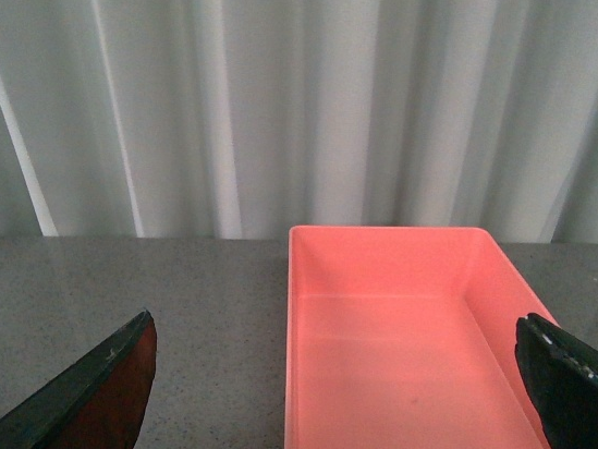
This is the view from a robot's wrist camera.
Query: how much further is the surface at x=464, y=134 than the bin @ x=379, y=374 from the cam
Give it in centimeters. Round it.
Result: 15
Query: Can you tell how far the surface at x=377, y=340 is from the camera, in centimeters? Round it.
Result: 51
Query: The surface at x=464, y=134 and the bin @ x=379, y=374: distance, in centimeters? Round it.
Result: 36
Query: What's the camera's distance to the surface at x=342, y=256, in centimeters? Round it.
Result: 56
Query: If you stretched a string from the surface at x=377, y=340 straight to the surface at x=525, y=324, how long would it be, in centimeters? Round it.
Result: 43
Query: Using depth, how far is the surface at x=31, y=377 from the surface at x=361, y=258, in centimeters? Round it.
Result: 40
